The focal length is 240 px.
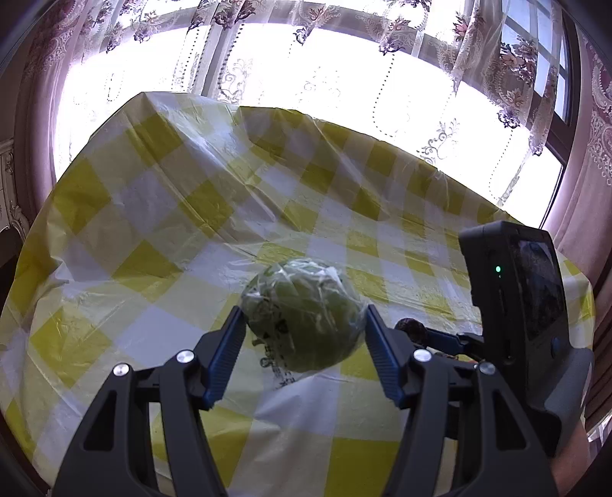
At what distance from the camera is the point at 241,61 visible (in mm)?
424

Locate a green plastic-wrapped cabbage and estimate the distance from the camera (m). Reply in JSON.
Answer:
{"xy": [303, 313], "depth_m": 0.093}

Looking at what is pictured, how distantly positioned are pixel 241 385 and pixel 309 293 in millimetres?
104

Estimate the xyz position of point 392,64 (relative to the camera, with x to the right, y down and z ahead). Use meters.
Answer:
(0.194, -0.419, 0.375)

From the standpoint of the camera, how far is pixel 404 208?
1.585 feet

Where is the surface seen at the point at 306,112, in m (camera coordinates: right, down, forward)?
(0.001, -0.305, 0.451)

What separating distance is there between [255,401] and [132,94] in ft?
3.031

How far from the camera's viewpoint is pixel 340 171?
0.452 metres

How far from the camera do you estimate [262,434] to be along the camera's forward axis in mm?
118

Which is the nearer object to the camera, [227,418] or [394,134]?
[227,418]

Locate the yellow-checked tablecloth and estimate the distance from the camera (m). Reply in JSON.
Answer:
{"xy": [172, 229], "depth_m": 0.231}

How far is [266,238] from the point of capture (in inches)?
12.58

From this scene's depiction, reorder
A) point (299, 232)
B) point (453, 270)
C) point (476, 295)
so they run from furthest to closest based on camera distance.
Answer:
point (453, 270)
point (299, 232)
point (476, 295)

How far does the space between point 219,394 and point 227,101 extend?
0.535 m

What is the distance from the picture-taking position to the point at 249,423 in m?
0.122

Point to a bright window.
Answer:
(306, 69)

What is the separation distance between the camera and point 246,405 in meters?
0.133

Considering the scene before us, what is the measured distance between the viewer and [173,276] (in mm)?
212

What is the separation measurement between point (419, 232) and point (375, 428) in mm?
415

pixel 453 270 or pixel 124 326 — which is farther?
pixel 453 270
